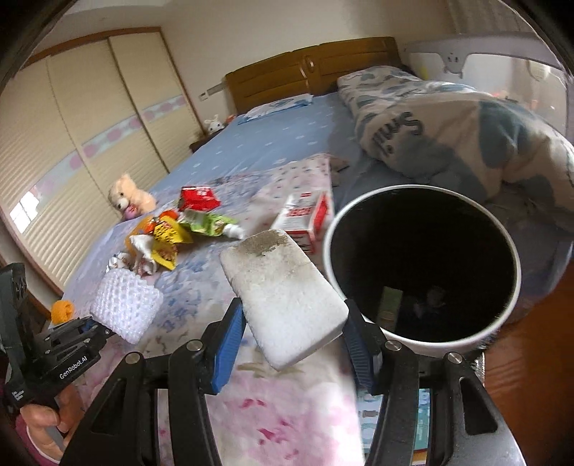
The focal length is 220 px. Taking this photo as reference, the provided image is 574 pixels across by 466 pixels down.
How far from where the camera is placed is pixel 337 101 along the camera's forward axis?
1.347 meters

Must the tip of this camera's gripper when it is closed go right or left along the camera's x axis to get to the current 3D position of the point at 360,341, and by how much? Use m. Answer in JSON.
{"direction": "right", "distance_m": 0.026}

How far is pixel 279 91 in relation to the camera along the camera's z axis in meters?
1.814

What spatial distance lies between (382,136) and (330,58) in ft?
6.308

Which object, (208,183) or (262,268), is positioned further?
(208,183)

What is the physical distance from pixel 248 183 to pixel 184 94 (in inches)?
100.44

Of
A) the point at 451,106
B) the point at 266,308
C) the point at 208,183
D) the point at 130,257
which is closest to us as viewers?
the point at 266,308

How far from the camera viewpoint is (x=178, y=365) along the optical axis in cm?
5.9

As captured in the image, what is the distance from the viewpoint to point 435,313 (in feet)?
0.725

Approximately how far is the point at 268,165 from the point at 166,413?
28.24 inches

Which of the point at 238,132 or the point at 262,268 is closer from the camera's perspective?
the point at 262,268

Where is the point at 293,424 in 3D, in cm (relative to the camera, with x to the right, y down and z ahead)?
(0.1, 12.4, 11.6)

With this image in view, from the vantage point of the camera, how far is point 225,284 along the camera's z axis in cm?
24.1

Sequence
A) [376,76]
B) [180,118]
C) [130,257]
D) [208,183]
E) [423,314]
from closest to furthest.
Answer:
[423,314] < [130,257] < [208,183] < [376,76] < [180,118]

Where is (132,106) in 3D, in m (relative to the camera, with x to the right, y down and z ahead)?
(-1.480, -1.297, 1.340)

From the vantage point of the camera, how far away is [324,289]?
10.8 cm

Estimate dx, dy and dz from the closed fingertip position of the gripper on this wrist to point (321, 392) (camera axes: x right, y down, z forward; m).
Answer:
(0.020, 0.067, 0.001)

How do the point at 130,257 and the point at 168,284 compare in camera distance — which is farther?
the point at 130,257

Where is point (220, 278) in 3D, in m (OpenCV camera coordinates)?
(-0.085, 0.039, 0.251)

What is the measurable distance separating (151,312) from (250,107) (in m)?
2.404

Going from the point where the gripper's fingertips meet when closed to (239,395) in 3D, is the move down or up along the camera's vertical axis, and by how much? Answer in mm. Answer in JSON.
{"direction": "down", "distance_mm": 81}

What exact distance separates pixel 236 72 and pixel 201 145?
0.893 m

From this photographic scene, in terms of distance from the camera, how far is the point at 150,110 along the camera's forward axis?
1.540m

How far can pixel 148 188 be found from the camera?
1659mm

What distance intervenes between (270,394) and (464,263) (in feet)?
0.835

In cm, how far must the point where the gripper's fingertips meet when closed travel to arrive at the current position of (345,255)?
12.3

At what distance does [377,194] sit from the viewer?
242 millimetres
